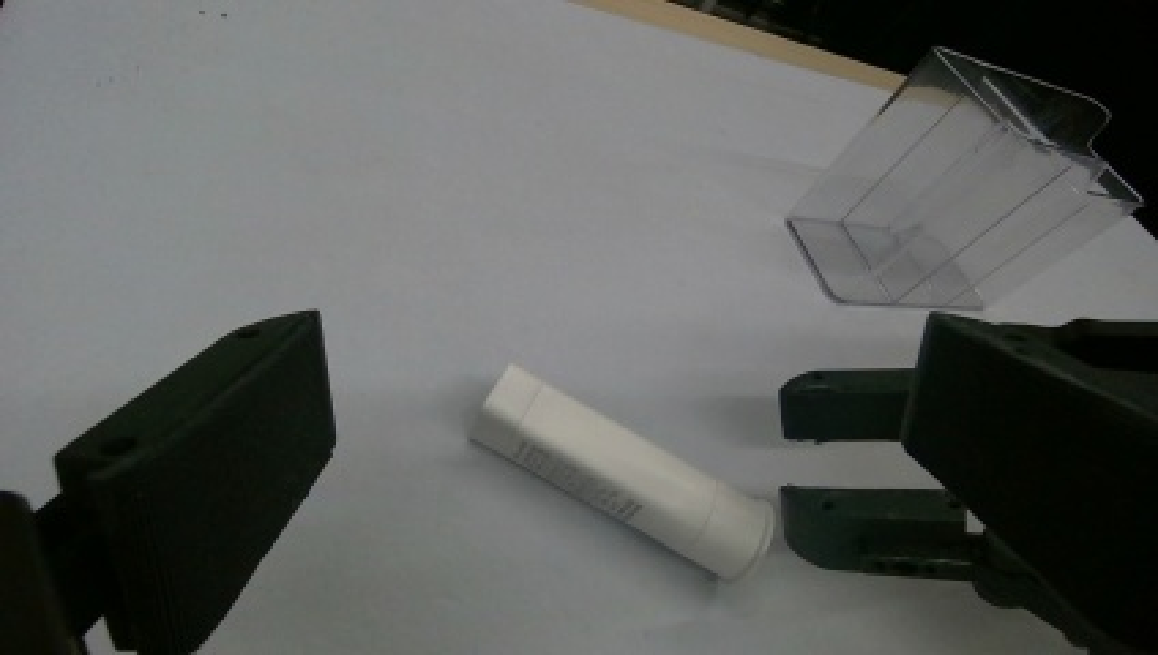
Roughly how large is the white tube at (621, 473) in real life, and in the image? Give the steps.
Actual span ~ 8.8 cm
Edges: (488, 402), (765, 550)
Span in pixels = sqrt((765 - 488)**2 + (550 - 402)**2) = 314 px
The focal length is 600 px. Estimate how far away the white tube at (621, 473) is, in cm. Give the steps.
Distance from the camera = focal length * actual span / span in pixels = 600 * 8.8 / 314 = 16.8 cm
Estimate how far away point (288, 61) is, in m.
0.24
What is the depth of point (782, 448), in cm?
22.3
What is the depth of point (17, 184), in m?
0.17
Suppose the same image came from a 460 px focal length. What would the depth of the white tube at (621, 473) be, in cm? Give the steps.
Distance from the camera = focal length * actual span / span in pixels = 460 * 8.8 / 314 = 12.9 cm
